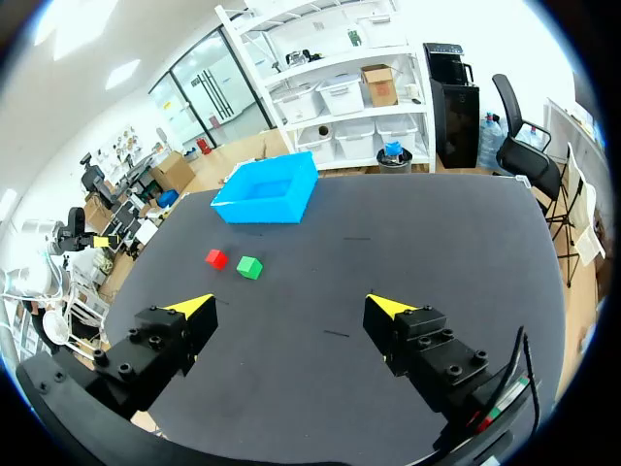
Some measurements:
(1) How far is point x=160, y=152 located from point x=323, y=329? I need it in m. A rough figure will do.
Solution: 4.0 m
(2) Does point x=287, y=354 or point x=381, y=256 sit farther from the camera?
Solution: point x=381, y=256
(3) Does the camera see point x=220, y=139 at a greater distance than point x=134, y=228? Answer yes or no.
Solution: yes
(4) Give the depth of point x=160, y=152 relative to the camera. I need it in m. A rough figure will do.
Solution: 3.0 m
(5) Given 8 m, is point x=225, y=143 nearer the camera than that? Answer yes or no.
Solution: yes
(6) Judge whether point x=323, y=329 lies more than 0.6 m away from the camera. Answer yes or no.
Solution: no
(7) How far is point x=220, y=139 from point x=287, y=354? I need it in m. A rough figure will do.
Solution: 4.5 m
